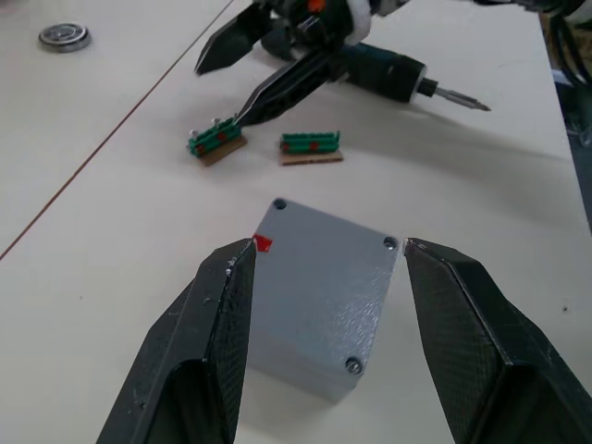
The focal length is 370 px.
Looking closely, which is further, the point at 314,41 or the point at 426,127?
the point at 426,127

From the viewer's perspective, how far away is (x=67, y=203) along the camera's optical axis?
0.266 m

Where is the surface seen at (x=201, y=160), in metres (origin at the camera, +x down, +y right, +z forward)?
(-0.051, -0.078, 0.297)

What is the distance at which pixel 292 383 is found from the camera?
0.197 meters

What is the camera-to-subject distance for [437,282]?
0.260ft

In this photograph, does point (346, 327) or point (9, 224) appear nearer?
point (346, 327)

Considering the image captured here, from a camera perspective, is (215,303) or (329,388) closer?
(215,303)

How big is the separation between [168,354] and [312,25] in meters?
0.240

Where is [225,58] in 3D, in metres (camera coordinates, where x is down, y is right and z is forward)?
(-0.141, -0.061, 0.311)

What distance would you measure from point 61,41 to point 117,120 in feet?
0.491

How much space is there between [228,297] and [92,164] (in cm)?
27.5

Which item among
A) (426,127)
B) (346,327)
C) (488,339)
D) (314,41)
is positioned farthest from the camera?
(426,127)

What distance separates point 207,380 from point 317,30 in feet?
0.799

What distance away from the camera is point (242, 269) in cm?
8.1

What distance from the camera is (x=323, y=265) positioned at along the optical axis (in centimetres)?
18.5

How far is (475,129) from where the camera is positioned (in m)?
0.340

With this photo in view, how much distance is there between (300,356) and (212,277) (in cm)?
10.2

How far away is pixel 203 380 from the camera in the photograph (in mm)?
58

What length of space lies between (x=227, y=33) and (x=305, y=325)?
247 millimetres

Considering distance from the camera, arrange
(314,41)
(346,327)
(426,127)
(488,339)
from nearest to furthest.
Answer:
(488,339) < (346,327) < (314,41) < (426,127)

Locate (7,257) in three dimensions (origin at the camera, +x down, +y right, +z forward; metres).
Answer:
(0.023, -0.192, 0.238)

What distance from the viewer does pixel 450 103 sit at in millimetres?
362

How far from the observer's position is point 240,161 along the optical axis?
0.299 metres
